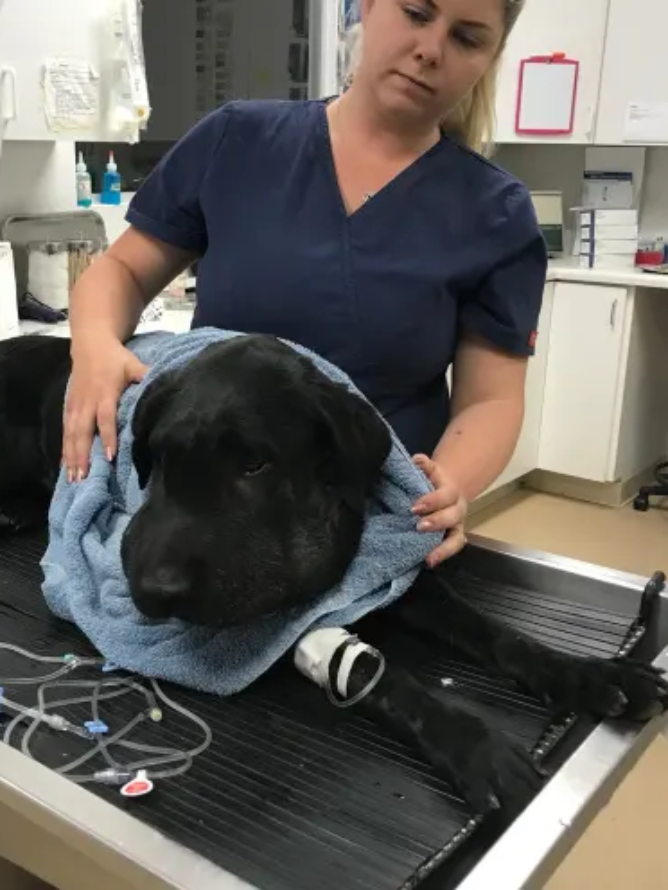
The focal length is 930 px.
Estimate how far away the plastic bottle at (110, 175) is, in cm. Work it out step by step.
Opposite edges: (110, 151), (110, 205)
True size ≈ 15.4 cm
Size in pixels = 205 − 151 = 54 px
Depth = focal length × true size / size in pixels = 930 × 15.4 / 54 = 265.2 cm
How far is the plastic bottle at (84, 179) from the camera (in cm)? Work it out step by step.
Opposite edges: (81, 151), (84, 207)
True size ≈ 15.2 cm
Size in pixels = √((84 − 81)² + (207 − 151)²) = 56 px
Depth = focal length × true size / size in pixels = 930 × 15.2 / 56 = 252.4 cm
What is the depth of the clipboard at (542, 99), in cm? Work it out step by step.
Opposite edges: (546, 55), (546, 136)
True size ≈ 28.8 cm
Size in pixels = 136 − 55 = 81 px
Depth = focal length × true size / size in pixels = 930 × 28.8 / 81 = 330.7 cm
